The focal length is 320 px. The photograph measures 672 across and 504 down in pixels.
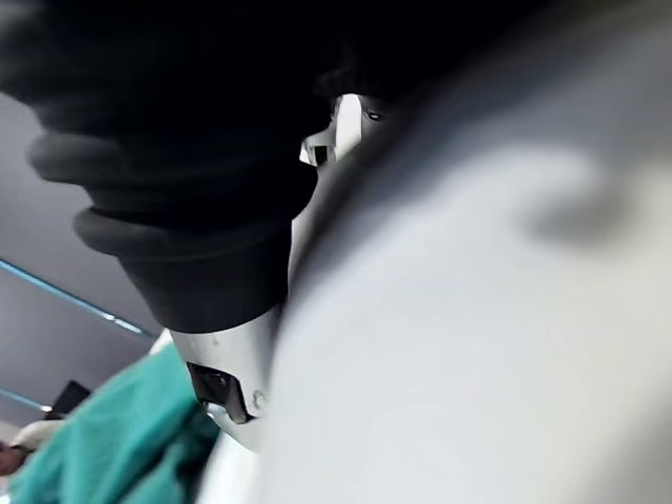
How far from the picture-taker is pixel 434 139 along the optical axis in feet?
0.239

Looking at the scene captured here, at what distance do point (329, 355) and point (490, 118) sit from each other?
0.207 ft

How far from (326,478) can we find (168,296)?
0.055 metres

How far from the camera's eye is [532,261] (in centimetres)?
5.3

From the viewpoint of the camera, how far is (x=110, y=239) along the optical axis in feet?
0.215

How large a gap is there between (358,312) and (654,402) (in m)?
0.055

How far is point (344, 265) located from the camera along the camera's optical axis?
85 millimetres

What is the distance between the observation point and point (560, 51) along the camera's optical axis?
6.3 cm

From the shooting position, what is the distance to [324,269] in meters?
0.083

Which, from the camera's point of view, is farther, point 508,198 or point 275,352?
point 275,352

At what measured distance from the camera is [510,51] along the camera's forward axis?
7.1cm

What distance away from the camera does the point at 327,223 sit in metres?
0.082

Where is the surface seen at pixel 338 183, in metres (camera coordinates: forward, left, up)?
(0.085, -0.003, 0.022)

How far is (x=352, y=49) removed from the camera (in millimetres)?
71

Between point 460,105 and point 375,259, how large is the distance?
0.134 ft

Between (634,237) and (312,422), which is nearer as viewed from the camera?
(634,237)

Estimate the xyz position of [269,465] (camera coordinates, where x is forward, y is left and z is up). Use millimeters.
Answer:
(74, 14, -47)

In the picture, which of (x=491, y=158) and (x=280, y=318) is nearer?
(x=491, y=158)

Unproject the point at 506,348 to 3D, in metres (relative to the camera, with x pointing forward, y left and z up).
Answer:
(0.050, -0.028, -0.013)

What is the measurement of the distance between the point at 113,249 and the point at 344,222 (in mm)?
51

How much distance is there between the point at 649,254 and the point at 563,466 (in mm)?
33
